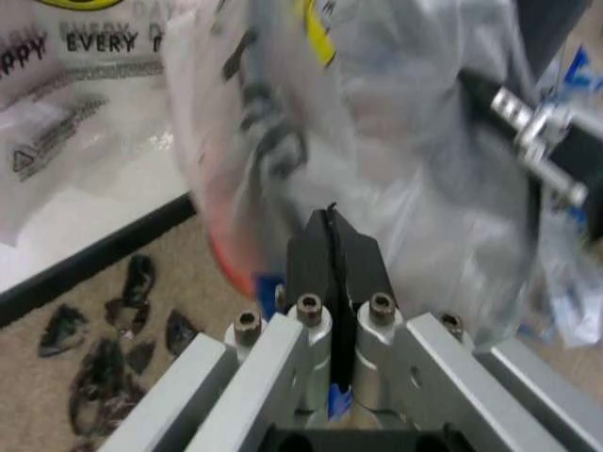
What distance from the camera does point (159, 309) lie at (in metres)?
0.509

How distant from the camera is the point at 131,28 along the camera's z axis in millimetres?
316

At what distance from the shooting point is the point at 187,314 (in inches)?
20.32

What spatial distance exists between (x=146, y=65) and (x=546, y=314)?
2.336 feet

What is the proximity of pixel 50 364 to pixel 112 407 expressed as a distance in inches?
4.15

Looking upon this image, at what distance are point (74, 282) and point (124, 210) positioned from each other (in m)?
0.121

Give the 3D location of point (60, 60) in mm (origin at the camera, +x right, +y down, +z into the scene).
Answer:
(-247, -127, 308)

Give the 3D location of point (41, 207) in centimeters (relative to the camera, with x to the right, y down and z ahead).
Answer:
(-28.9, -1.6, 33.4)

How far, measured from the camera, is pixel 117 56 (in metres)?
0.328

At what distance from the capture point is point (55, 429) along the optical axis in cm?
40.2

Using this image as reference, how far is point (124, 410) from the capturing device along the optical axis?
431 mm

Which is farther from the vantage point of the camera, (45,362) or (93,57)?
(45,362)

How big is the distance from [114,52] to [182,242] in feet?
0.985

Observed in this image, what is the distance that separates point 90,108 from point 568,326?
2.564 feet

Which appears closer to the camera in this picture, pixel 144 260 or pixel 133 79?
pixel 133 79

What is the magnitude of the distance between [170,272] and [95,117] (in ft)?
0.806

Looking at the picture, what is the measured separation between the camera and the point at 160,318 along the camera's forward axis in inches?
19.80

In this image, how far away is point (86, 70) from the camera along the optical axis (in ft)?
1.066

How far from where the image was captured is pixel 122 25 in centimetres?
31.2

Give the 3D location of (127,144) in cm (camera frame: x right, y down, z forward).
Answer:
(-22.7, -8.0, 39.5)

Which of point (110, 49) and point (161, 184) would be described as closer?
point (110, 49)
